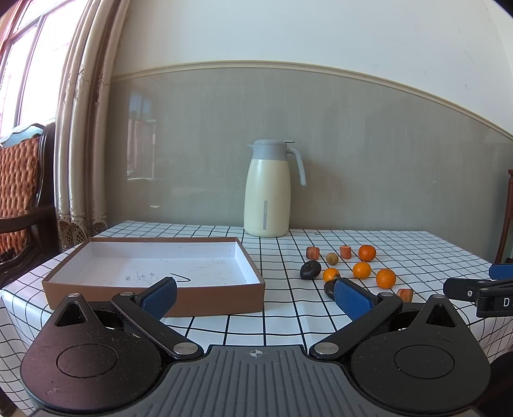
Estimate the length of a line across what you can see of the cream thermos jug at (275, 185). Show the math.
Real span: about 27.1 cm
Opposite edges: (272, 237), (278, 140)
Span in the image = sqrt((278 - 272)^2 + (237 - 140)^2) = 97 px
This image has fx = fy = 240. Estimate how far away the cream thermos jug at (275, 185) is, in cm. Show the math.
Distance = focal length * real span / span in the image = 240 * 27.1 / 97 = 67.1 cm
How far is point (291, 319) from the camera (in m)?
0.310
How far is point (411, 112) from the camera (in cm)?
71.7
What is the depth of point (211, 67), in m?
0.697
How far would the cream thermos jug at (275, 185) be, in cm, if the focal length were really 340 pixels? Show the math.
Distance = focal length * real span / span in the image = 340 * 27.1 / 97 = 95.0 cm
